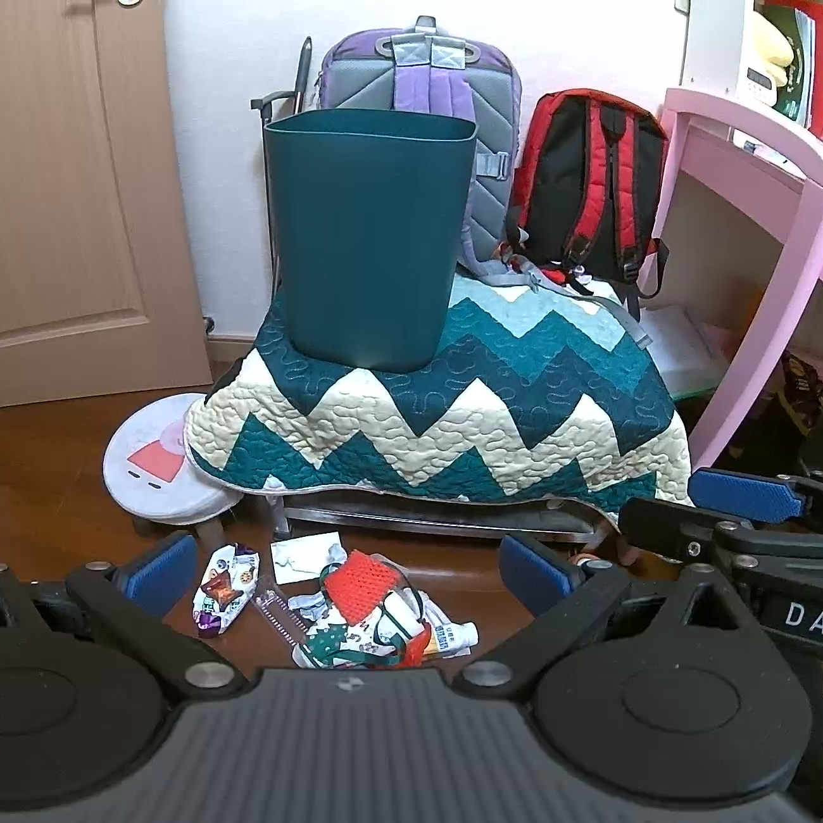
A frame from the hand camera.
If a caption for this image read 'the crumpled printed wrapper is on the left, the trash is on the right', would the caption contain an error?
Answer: no
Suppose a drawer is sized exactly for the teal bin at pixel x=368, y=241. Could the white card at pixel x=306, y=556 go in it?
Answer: yes
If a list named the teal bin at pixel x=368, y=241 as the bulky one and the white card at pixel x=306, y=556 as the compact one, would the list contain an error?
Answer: no
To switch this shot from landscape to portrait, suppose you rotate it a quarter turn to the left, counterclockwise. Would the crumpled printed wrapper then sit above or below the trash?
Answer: below
